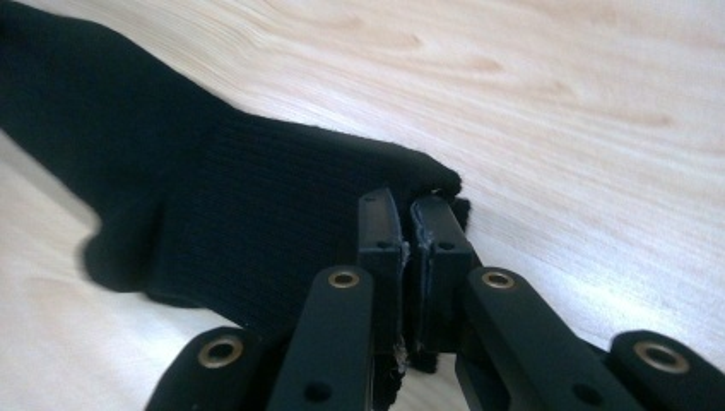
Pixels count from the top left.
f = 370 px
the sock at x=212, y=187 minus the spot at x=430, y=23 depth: -65 millimeters.
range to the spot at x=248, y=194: 152 millimeters.
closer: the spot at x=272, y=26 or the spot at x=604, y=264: The spot at x=604, y=264.
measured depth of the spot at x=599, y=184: 169 millimeters.
